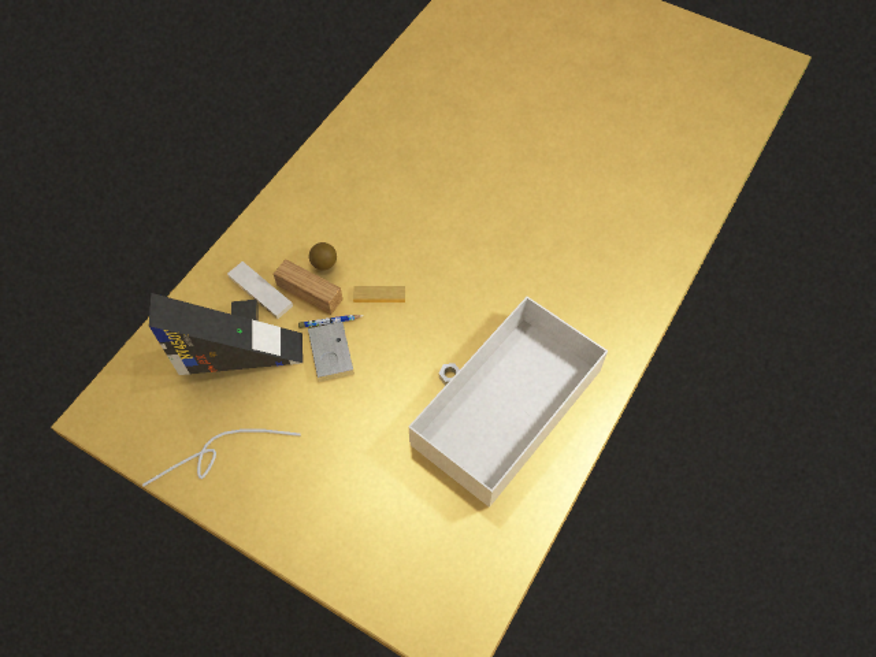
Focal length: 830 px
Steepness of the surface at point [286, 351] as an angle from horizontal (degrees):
38°
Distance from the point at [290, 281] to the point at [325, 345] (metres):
0.106 m
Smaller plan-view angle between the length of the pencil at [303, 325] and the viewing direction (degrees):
80°
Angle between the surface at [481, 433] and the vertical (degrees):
90°
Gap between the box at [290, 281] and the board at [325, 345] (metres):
0.022 m
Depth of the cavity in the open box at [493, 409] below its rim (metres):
0.057 m
